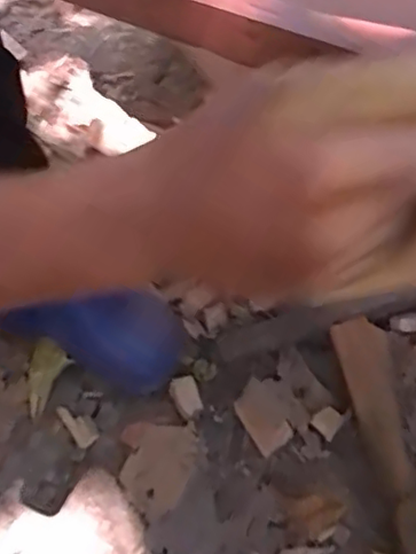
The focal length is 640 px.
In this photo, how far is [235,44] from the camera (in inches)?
14.69

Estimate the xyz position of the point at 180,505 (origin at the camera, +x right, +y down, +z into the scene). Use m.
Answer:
(-0.023, 0.217, 0.700)

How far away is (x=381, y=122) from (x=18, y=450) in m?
0.629

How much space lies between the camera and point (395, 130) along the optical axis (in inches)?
8.93

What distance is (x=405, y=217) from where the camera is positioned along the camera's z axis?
0.264m

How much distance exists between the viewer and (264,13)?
350 mm

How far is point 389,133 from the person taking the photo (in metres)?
0.227

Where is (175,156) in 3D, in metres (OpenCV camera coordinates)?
(-0.012, -0.048, 0.245)

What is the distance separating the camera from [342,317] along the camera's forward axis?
79.3cm

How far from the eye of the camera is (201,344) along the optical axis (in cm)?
80.0

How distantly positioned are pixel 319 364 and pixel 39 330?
0.329m

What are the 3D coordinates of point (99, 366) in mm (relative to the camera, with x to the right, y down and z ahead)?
(-120, 92, 774)

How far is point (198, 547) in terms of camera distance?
676 mm

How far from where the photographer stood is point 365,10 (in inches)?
13.57

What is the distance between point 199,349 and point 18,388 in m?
0.207

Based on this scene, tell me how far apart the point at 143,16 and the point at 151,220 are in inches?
8.44
